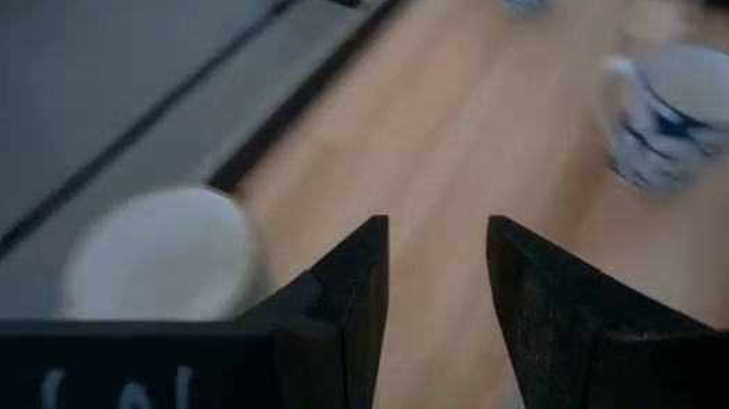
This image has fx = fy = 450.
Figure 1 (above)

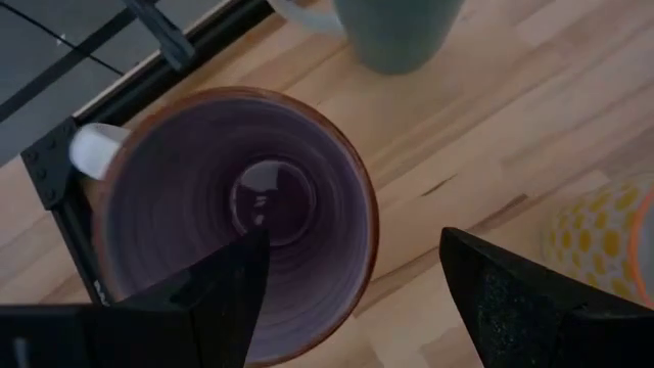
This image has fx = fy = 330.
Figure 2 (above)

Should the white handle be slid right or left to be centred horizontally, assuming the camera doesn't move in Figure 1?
left
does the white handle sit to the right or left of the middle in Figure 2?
left
